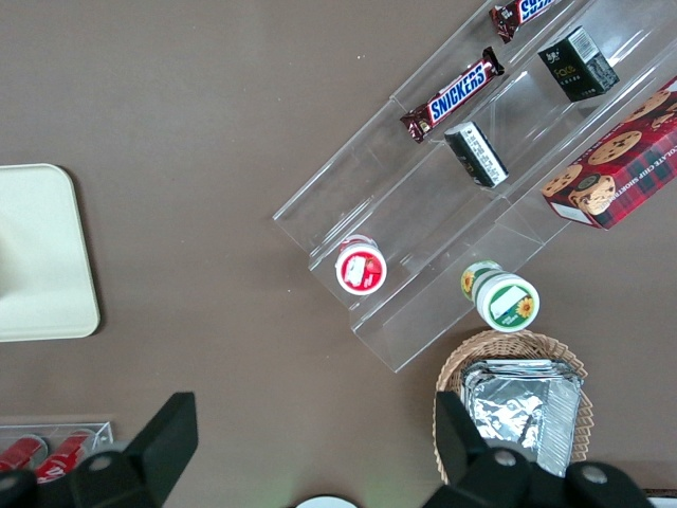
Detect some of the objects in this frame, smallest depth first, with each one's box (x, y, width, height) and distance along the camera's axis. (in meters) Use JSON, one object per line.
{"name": "white round object", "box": [475, 273, 64, 59], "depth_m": 0.372}
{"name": "chocolate bar", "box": [444, 122, 65, 66], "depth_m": 0.405}
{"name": "red and white container", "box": [335, 234, 52, 61], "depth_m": 0.410}
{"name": "chocolate bar", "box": [400, 48, 105, 95], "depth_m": 0.482}
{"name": "silver foil package", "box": [461, 360, 122, 116], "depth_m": 0.586}
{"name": "clear plastic tray", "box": [275, 0, 402, 371], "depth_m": 0.604}
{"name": "wicker basket", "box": [433, 330, 160, 153], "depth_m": 0.619}

